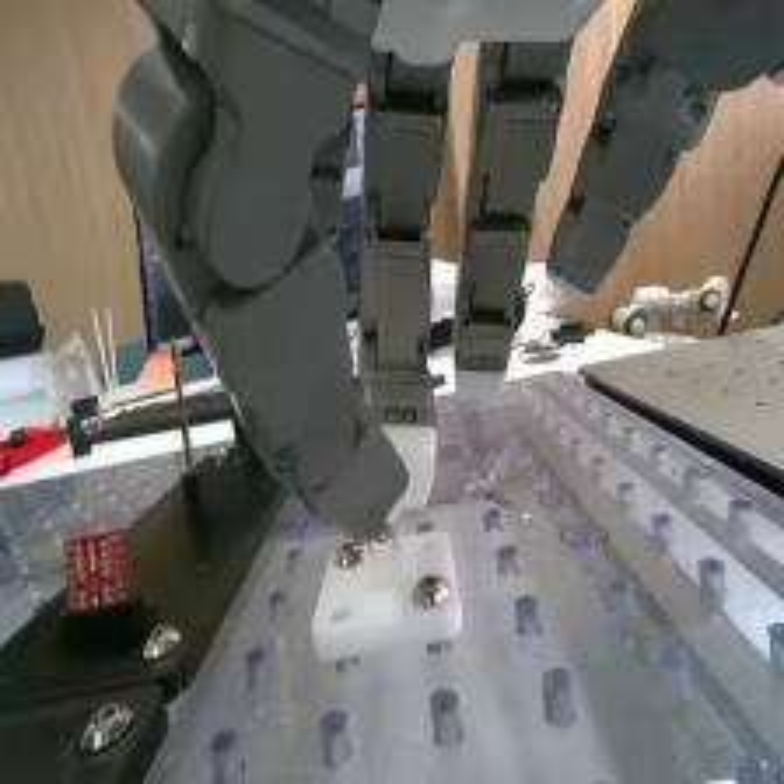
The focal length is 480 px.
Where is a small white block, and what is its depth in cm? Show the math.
Pixel: (369, 607)
Opposite edges: (318, 608), (455, 582)
Size in the image = √((455 − 318)² + (608 − 582)²) = 139 px
True size ≈ 3.9 cm
Depth = focal length × true size ÷ size in the image = 480 × 3.9 ÷ 139 = 13.5 cm
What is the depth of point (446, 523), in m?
0.181
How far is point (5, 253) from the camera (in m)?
2.642
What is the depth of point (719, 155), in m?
2.512
